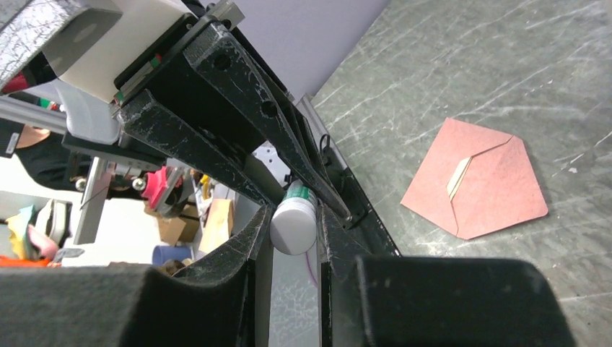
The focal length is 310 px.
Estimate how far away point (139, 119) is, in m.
0.140
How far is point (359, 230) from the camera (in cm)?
59.4
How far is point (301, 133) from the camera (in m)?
0.225
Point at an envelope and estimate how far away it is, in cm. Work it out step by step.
Position in the image: (475, 191)
Edges: (427, 154), (541, 216)
Size in the image = √((541 - 427)² + (216 - 154)²) = 130 px
Real size ≈ 18.5 cm
Distance = focal length × real size / size in the image = 310 × 18.5 / 130 = 44.1 cm
